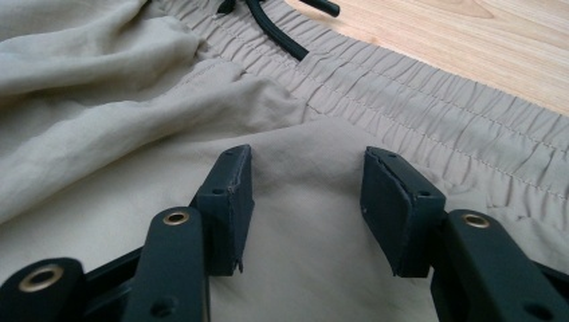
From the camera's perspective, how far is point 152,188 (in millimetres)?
98

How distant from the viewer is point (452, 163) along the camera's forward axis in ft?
0.318

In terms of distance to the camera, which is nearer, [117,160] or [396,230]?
[396,230]

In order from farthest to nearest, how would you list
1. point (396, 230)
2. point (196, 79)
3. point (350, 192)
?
point (196, 79)
point (350, 192)
point (396, 230)

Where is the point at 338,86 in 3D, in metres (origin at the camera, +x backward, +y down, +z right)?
(-0.119, -0.030, 0.022)

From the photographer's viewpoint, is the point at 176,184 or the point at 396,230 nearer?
the point at 396,230

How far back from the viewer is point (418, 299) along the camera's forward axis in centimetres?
7.7

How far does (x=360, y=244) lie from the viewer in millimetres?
85

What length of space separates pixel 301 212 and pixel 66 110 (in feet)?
0.335

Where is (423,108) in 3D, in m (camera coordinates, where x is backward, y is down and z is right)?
(-0.109, -0.020, 0.052)

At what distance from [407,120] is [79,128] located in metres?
0.118

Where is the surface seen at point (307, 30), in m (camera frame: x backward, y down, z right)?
(-0.149, -0.067, 0.012)

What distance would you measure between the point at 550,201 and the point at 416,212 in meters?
0.055

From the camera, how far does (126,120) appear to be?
0.105m

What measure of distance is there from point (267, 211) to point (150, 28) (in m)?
0.119

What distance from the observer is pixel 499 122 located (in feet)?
0.342

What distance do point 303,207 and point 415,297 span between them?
39mm

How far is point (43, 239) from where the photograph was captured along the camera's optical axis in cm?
9.0

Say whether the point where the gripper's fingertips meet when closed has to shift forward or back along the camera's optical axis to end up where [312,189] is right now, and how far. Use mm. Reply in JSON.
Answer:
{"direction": "back", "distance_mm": 19}

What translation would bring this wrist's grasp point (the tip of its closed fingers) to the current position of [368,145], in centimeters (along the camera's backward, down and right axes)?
(1.6, -1.2, 1.9)

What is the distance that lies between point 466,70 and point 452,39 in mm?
24

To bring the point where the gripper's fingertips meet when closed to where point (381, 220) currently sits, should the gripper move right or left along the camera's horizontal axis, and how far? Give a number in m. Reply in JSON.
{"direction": "right", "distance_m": 0.018}

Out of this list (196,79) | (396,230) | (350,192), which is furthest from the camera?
(196,79)

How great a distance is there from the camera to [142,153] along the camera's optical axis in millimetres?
103

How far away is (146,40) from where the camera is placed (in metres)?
0.142

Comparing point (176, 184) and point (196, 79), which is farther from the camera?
point (196, 79)

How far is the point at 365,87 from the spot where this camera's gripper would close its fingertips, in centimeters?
4.4
